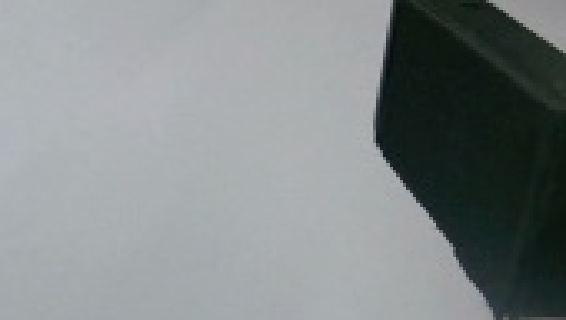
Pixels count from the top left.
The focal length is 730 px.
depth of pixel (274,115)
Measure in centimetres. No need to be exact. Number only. 31
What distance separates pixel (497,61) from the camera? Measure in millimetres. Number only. 85
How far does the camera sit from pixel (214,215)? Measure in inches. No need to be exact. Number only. 11
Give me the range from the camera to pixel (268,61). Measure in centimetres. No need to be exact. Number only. 34
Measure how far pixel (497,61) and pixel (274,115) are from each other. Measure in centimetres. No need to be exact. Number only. 23
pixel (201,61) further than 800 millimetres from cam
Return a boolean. false
